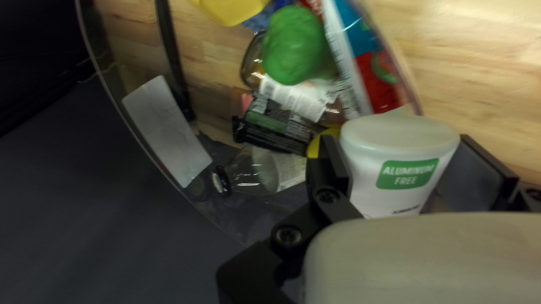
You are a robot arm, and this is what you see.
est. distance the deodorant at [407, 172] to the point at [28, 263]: 56.7 centimeters
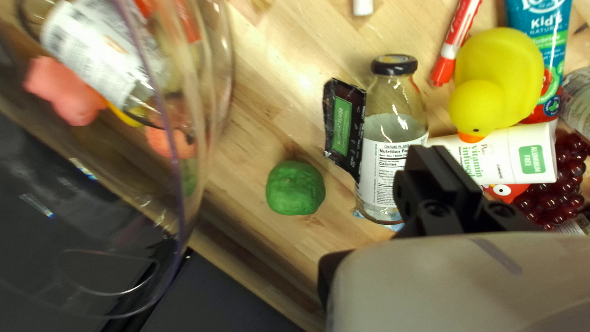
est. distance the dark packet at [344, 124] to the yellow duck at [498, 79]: 13.9 centimeters
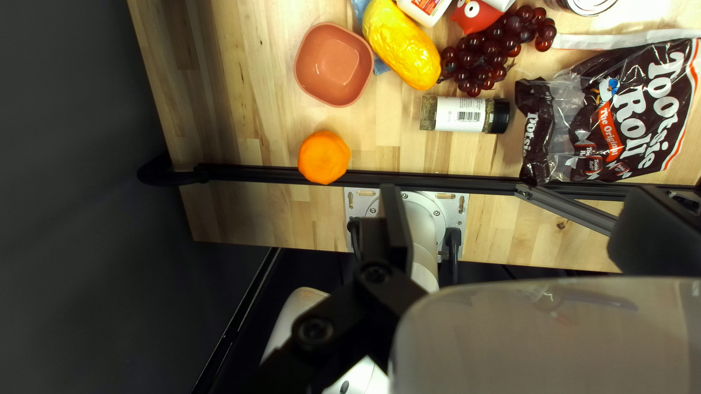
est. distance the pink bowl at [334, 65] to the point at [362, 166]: 15.1 centimeters
